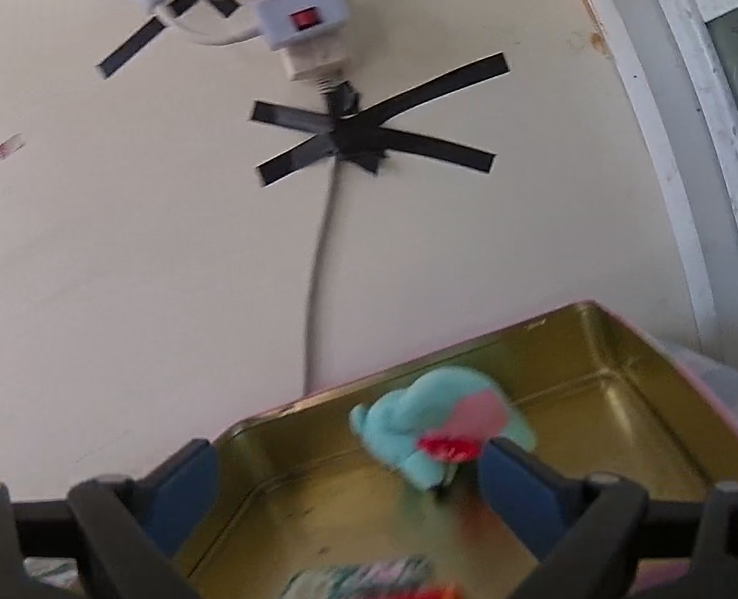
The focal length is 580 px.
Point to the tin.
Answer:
(636, 395)

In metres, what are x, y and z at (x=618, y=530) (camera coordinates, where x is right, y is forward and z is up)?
(0.036, 0.073, -0.033)

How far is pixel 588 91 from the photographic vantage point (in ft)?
1.53

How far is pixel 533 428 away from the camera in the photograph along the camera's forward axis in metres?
0.38

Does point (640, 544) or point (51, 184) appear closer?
point (640, 544)

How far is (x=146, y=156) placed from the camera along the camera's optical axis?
1.533ft

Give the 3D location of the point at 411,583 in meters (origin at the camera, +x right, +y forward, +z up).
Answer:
(0.017, 0.206, -0.111)

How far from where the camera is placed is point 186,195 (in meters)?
0.47

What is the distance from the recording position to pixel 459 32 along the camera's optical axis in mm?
457

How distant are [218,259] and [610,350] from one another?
1.060 ft

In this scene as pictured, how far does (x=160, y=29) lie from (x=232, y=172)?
151mm

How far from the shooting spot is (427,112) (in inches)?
18.42

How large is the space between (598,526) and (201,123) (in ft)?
1.53

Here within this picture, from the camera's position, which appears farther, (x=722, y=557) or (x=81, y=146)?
(x=81, y=146)

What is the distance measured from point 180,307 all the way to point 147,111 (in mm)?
176

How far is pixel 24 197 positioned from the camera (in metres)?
0.47

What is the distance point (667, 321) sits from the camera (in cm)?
49.7

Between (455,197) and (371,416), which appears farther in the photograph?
(455,197)
